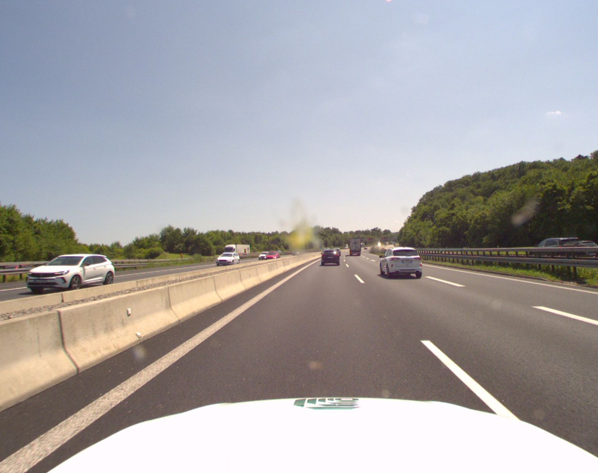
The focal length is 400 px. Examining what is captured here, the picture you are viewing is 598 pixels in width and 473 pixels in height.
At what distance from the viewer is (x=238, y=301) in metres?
12.2

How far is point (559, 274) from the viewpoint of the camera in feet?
61.2

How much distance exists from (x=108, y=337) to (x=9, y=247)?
76.2m

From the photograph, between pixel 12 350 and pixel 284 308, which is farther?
pixel 284 308

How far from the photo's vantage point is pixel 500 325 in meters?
7.55

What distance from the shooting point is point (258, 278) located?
19.1 meters

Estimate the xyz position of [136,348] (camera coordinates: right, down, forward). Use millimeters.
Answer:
(-2573, 1771, 6472)

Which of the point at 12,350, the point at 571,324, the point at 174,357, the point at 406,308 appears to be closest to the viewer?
the point at 12,350

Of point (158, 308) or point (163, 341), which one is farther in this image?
point (158, 308)

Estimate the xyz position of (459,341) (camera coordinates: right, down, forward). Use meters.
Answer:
(2.62, 1.69, 6.32)

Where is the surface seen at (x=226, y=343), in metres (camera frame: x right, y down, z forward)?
(-1.14, 1.70, 6.43)

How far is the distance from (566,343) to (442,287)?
9472 mm

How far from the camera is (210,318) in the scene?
918 centimetres

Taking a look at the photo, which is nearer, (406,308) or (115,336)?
(115,336)

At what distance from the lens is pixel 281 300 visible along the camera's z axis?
12.4 metres

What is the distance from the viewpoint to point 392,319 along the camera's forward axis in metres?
8.58

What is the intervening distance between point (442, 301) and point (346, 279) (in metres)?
9.34

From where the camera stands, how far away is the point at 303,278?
71.8 ft

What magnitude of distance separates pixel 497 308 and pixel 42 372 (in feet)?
31.1

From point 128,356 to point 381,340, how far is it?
12.9ft

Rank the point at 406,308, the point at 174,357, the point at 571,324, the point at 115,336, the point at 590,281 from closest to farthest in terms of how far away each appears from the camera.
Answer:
1. the point at 174,357
2. the point at 115,336
3. the point at 571,324
4. the point at 406,308
5. the point at 590,281

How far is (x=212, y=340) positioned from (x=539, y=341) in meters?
5.36

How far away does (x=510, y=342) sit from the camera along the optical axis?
6190 millimetres
